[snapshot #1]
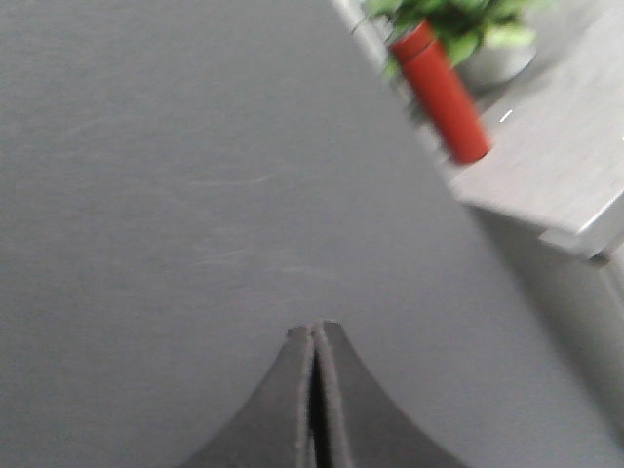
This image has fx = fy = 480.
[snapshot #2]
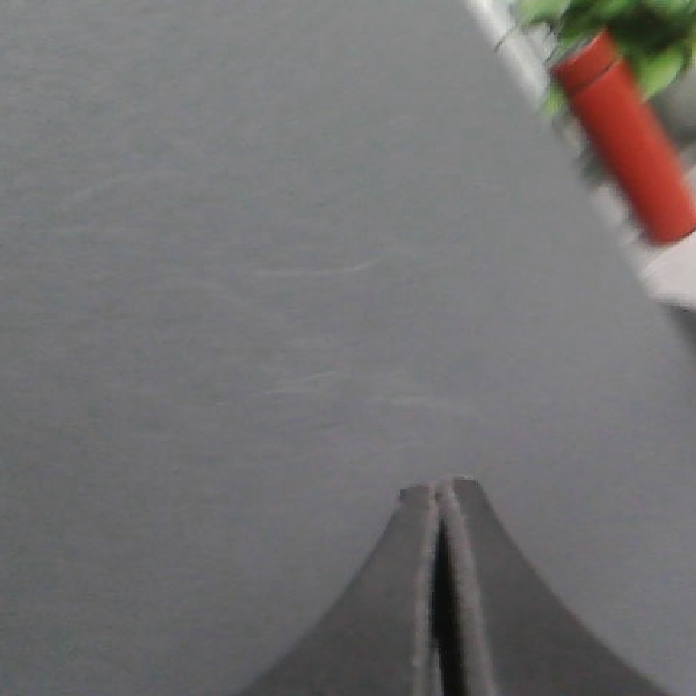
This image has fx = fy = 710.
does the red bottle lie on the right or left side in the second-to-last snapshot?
right
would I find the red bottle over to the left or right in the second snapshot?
right
